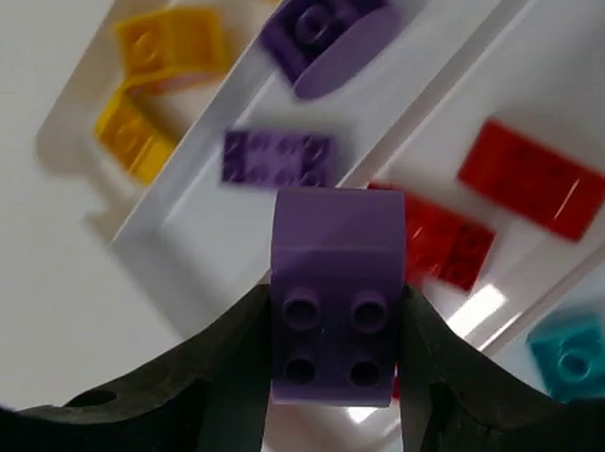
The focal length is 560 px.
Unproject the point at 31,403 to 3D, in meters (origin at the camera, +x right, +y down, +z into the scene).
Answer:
(-0.195, 0.129, 0.418)

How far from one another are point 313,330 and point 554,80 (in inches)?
6.79

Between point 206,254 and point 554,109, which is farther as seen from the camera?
point 206,254

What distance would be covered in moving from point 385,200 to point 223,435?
6.9 centimetres

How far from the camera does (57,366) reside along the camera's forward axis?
0.40m

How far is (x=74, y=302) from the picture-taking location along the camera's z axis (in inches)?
15.25

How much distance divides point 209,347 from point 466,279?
0.17 metres

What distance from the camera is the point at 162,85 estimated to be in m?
0.30

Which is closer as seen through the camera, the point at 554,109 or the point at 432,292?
the point at 554,109

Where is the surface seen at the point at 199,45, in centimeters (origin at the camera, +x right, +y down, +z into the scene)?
(-5.1, -9.1, 28.5)

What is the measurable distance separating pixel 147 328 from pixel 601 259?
0.27 meters

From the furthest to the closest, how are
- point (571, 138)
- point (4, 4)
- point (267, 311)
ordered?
point (4, 4) > point (571, 138) > point (267, 311)

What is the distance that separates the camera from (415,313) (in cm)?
11.9

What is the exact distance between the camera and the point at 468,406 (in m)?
0.07

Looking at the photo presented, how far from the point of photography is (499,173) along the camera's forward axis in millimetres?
231

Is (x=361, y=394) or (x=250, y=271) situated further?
(x=250, y=271)

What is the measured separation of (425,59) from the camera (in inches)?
10.27

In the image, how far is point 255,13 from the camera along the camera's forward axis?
301mm

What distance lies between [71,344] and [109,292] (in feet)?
0.18

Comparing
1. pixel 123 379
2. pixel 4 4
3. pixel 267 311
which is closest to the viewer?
pixel 123 379

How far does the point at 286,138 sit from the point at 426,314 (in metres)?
0.17

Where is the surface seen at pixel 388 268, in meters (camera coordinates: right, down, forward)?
(0.020, 0.010, 0.130)

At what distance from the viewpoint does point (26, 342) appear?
0.41m
